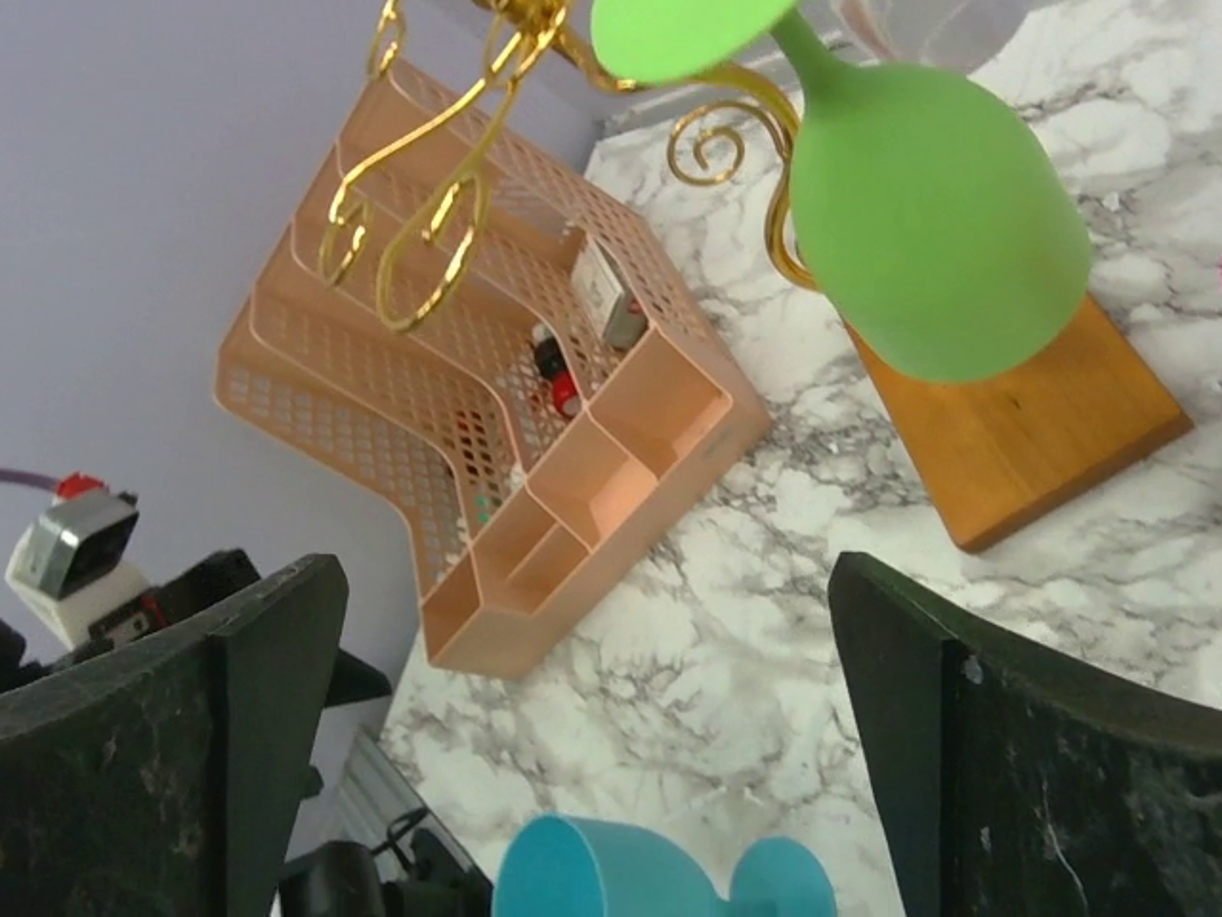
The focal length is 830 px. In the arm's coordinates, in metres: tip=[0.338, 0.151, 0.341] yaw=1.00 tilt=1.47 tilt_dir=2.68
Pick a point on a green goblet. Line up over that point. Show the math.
Green goblet: at (932, 211)
Where the gripper would land: (1190, 786)
Offset right in the picture ~ 0.046 m (as if seen from straight overhead; perspective puts the point's pixel left of the landing spot)
Offset up in the picture ~ 0.121 m
Picture right, in the arm's axes = (cos(yaw), sin(yaw)) = (cos(1.00), sin(1.00)) = (0.540, 0.841)
Picture up, in the arm's axes = (-sin(yaw), cos(yaw)) = (-0.841, 0.540)
Move = offset right * picture right + offset up * picture up = 0.046 * (0.540, 0.841) + 0.121 * (-0.841, 0.540) = (-0.077, 0.104) m
New position = tip + move = (0.338, 0.151) + (-0.077, 0.104) = (0.261, 0.255) m
Distance to move = sqrt((-0.077)**2 + 0.104**2) = 0.129 m
Lined up before the move (within 0.02 m)? 0.129 >= 0.02, so no
